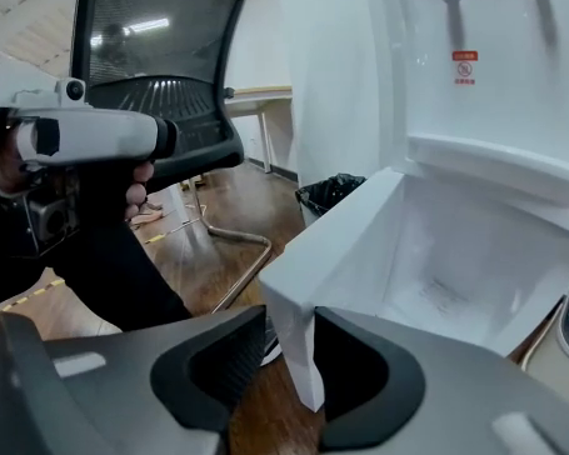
Prompt: Is point (246, 214) farther from the camera than point (138, 144)?
Response: Yes

Prompt: How far back from the lens is point (169, 235)? In millimeters, please. Reply in plain English.
Response: The estimated depth of point (169, 235) from the camera is 1003 mm.

Prompt: Between point (176, 116) and point (439, 211), which is further from where the shot was taken? Reply in plain English.
Response: Depth comparison of point (439, 211) and point (176, 116): the farther is point (176, 116).

Prompt: Which of point (129, 214) or point (462, 211) is the shorter distance from the camera? Reply in plain English.
Response: In this photo, of point (129, 214) and point (462, 211), the one closer to the camera is point (129, 214).

Prompt: Can you estimate how far point (129, 214) is from point (246, 214)? In millimeters, please. Reply in plain English.
Response: Measured point to point, point (246, 214) and point (129, 214) are 1035 mm apart.

